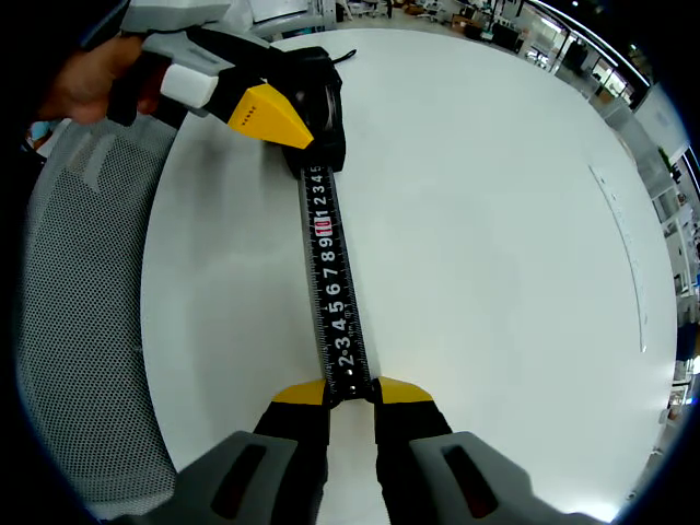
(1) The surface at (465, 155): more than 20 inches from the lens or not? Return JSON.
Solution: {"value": false}
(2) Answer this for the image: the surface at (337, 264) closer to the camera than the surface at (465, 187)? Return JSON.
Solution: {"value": true}
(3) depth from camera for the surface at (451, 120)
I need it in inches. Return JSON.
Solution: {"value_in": 7.2}
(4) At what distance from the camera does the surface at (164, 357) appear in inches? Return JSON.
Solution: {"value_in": 5.0}
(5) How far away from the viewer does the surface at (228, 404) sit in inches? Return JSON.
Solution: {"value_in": 4.8}
